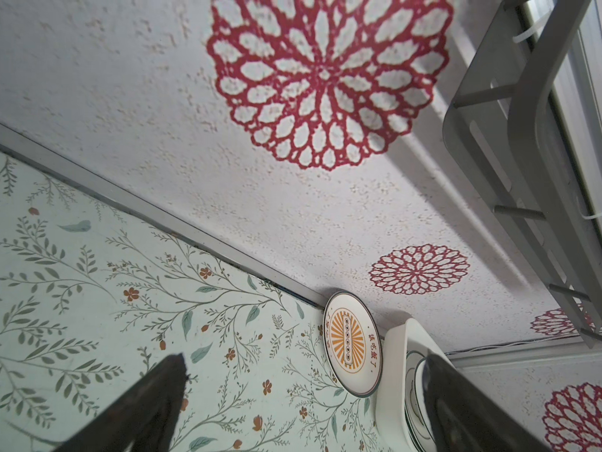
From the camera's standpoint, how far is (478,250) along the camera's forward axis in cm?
40.5

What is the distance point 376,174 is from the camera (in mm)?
312

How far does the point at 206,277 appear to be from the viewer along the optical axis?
363 mm

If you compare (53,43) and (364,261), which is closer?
(53,43)

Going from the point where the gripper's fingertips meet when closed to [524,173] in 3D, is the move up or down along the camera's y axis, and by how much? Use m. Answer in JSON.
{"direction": "up", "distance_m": 0.077}

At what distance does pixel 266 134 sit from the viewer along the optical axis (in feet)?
0.924

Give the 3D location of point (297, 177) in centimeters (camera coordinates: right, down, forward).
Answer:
(-0.6, -5.8, 32.5)

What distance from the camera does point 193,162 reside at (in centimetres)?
31.9

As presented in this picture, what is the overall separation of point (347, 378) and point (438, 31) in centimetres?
48.5

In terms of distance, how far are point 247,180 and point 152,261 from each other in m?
0.155

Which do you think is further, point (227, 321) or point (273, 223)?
point (273, 223)

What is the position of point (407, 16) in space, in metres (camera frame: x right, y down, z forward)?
(0.083, -0.153, 0.194)

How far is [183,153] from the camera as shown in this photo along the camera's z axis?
310 mm

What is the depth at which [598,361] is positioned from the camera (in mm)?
574

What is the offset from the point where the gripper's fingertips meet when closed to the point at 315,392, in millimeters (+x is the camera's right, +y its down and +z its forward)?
(23, 201, 314)

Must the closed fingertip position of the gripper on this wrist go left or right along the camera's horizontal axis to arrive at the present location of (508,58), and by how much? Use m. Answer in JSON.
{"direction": "right", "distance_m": 0.138}

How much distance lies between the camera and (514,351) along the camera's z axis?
2.205 feet

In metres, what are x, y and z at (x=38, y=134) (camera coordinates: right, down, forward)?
(-0.314, -0.103, 0.302)

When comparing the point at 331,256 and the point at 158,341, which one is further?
the point at 331,256

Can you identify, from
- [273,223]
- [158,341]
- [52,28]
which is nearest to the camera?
[52,28]

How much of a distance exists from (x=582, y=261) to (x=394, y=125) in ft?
0.596

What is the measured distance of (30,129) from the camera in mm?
297

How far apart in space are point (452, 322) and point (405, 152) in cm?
52.3

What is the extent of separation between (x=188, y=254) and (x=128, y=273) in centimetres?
7.4

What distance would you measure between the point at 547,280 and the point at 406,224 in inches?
6.43

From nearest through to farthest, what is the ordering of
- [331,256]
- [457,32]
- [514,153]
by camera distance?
[514,153], [457,32], [331,256]

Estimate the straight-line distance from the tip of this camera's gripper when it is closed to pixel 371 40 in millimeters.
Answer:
233
